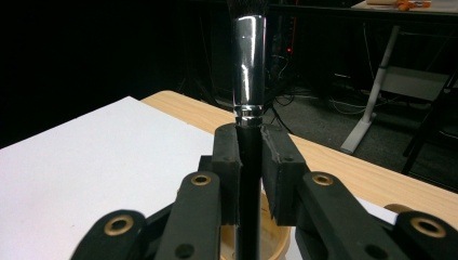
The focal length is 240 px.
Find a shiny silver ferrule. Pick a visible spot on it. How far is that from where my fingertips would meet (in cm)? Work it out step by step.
Where the fingertips would meet: at (247, 143), depth: about 11.2 cm
Shiny silver ferrule: at (248, 30), depth: about 8.2 cm
Ahead = object depth - fingertip depth = 8.2 - 11.2 = -3.0 cm
Right of the fingertips: about -0.2 cm
Down from the fingertips: about -4.1 cm
Straight-line distance = sqrt(ahead^2 + right^2 + down^2) = sqrt((-3.0)^2 + (-0.2)^2 + (-4.1)^2) = 5.1 cm
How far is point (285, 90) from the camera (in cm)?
198.6
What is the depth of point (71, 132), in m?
0.430
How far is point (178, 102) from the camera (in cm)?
54.5
